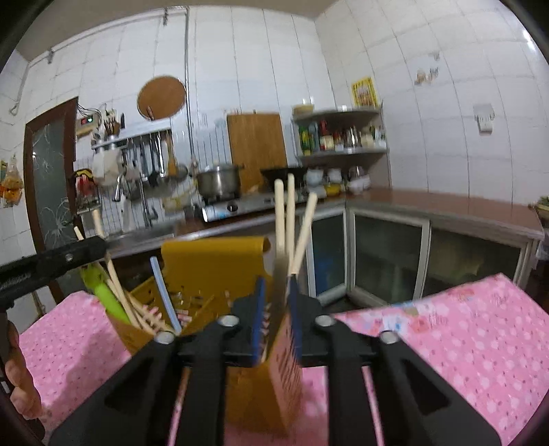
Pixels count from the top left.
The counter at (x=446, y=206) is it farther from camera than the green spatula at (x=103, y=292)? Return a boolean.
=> True
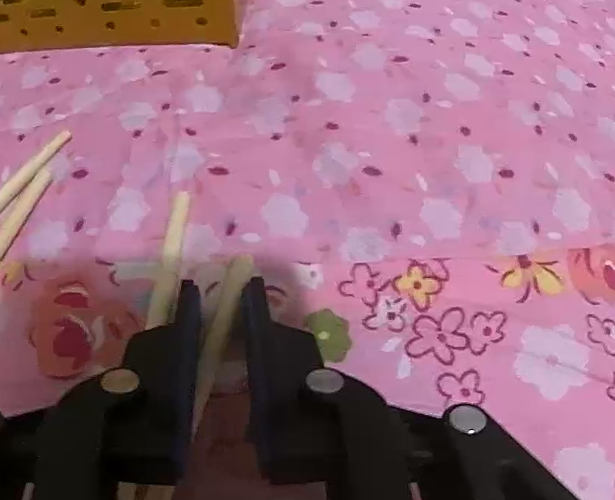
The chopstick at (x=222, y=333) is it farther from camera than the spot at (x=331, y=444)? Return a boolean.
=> True
